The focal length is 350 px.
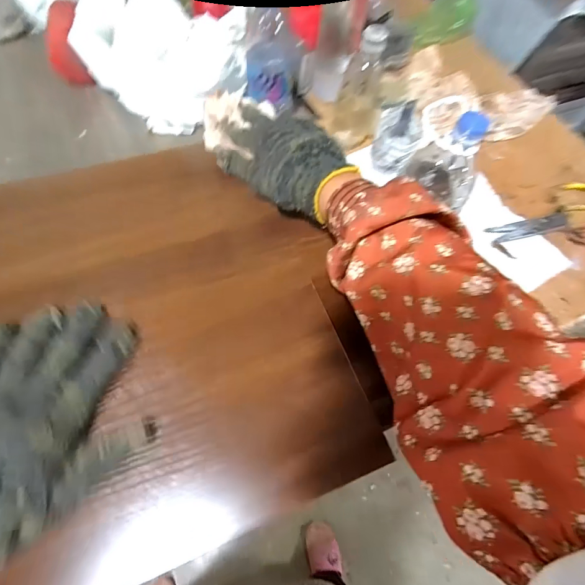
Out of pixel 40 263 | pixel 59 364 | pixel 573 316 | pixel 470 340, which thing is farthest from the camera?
pixel 573 316

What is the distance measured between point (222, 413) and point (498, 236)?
18.40 inches

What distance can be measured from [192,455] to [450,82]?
0.65 metres

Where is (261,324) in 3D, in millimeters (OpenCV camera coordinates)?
(-26, 27, 293)

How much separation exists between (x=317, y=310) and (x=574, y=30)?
122.2 centimetres

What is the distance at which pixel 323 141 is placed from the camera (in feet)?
1.04

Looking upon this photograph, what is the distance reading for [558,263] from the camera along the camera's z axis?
50.1cm

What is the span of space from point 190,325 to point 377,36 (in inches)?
16.90

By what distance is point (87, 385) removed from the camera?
24.0cm

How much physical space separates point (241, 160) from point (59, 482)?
29.0cm

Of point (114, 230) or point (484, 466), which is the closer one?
point (484, 466)

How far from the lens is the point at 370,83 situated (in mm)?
490

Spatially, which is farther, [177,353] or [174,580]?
[174,580]

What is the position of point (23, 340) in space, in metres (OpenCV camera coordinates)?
(-0.189, 0.033, 0.247)

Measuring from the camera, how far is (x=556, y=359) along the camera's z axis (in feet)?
0.58

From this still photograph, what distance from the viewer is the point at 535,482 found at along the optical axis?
0.14m

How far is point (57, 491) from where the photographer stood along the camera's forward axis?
207 millimetres

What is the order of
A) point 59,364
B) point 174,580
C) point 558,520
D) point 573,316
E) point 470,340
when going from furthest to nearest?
point 174,580 → point 573,316 → point 59,364 → point 470,340 → point 558,520

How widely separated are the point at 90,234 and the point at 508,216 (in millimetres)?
561

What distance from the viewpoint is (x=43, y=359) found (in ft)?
0.80

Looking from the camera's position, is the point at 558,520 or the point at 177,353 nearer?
the point at 558,520

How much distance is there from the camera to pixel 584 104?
4.131 feet

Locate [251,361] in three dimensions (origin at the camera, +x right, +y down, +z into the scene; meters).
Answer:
(-0.033, 0.054, 0.280)
